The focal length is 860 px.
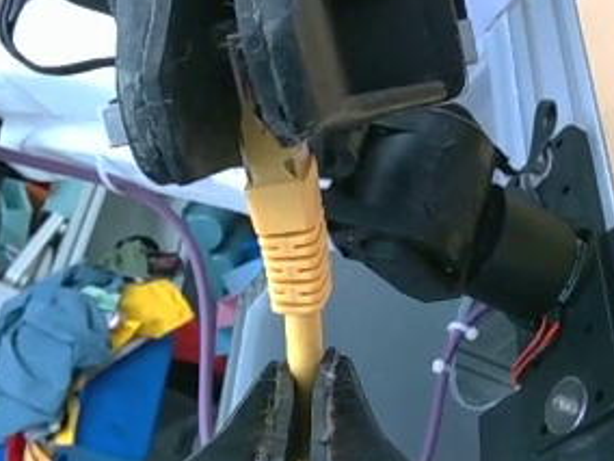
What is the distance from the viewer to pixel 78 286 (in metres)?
2.34

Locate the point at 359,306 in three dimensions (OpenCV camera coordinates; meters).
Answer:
(0.044, 0.064, 0.714)

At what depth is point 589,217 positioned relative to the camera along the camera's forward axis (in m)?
0.47

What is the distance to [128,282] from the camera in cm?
233.3

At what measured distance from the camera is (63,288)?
2290mm

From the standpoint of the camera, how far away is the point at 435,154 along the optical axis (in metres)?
0.40

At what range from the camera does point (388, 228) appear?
39.5cm

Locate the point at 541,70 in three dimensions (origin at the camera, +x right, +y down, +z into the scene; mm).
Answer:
(163, -111, 593)

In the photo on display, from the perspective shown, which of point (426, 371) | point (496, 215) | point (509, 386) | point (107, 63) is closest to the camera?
point (107, 63)

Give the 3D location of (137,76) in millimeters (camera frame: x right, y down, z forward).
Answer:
(-19, -18, 100)

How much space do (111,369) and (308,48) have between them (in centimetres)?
219.2

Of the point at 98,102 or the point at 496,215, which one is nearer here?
the point at 98,102

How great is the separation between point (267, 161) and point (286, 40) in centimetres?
2.1

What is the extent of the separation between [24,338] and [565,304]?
6.536ft

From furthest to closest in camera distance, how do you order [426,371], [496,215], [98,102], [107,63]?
[426,371]
[496,215]
[98,102]
[107,63]

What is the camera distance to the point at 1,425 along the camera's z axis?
2.20m

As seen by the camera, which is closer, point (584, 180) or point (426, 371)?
point (584, 180)

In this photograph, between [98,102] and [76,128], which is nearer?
[98,102]

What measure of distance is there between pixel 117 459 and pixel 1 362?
396mm

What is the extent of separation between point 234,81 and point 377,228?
0.29 m

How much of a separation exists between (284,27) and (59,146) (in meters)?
0.38

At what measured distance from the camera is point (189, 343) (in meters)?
2.26

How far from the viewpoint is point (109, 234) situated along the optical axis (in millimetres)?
2977
